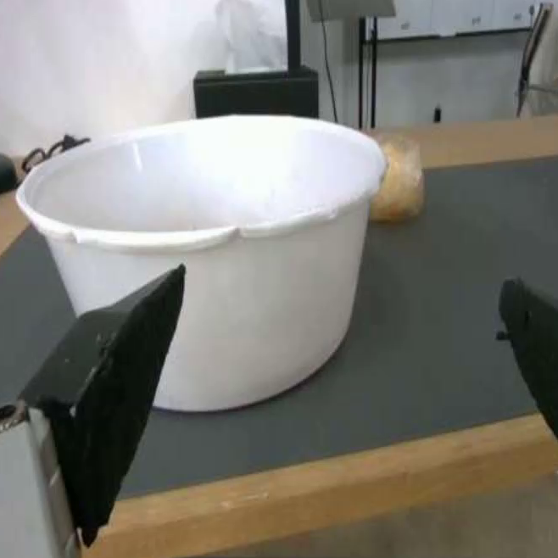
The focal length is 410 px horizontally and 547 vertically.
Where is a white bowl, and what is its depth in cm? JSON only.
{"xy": [208, 241], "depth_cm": 18.1}
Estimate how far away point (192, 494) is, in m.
0.205
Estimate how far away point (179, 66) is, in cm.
72.6
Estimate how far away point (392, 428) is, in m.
0.230
